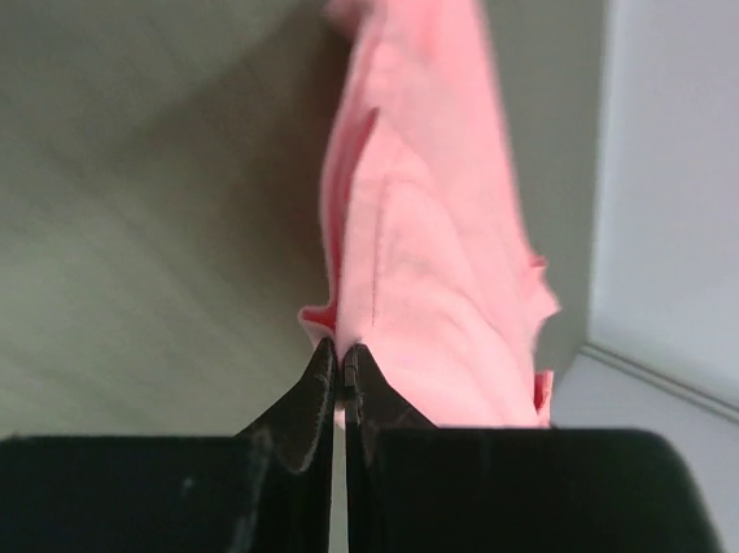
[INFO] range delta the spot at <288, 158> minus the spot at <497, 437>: 23.6 centimetres
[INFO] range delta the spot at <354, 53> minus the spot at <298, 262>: -4.5 centimetres
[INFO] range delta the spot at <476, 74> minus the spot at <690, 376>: -53.9 centimetres
